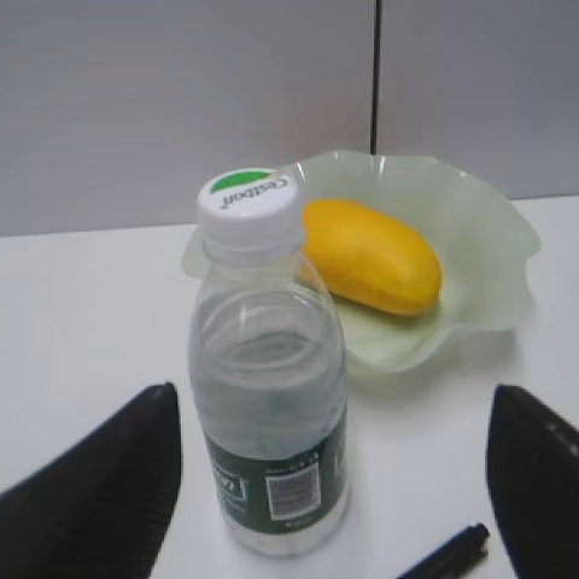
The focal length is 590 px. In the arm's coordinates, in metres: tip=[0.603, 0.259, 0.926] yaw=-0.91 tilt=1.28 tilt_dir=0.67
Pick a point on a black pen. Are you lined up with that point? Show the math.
Black pen: at (465, 549)
Going straight down, the gripper lands: below the picture
Gap right in the picture ≈ 0.058 m
Gap up in the picture ≈ 0.054 m
Picture right, in the arm's axes = (cos(yaw), sin(yaw)) = (cos(-0.91), sin(-0.91)) = (0.614, -0.790)
Picture up, in the arm's axes = (-sin(yaw), cos(yaw)) = (0.790, 0.614)
Move = gap right × picture right + gap up × picture up = 0.058 × (0.614, -0.790) + 0.054 × (0.790, 0.614) = (0.078, -0.013) m
Target = tip + move = (0.603, 0.259) + (0.078, -0.013) = (0.681, 0.246) m
Distance to move = √(0.078² + (-0.013)²) = 0.079 m
Lined up (within 0.02 m)? 0.079 ≥ 0.02, so no
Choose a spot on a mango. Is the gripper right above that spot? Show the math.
Mango: at (373, 259)
Going straight down, the gripper lands: below the picture
Gap right in the picture ≈ 0.028 m
Gap up in the picture ≈ 0.210 m
Picture right, in the arm's axes = (cos(yaw), sin(yaw)) = (cos(-0.91), sin(-0.91)) = (0.614, -0.790)
Picture up, in the arm's axes = (-sin(yaw), cos(yaw)) = (0.790, 0.614)
Move = gap right × picture right + gap up × picture up = 0.028 × (0.614, -0.790) + 0.210 × (0.790, 0.614) = (0.183, 0.107) m
Target = tip + move = (0.603, 0.259) + (0.183, 0.107) = (0.786, 0.366) m
Distance to move = √(0.183² + 0.107²) = 0.212 m
Lined up (within 0.02 m)? 0.212 ≥ 0.02, so no
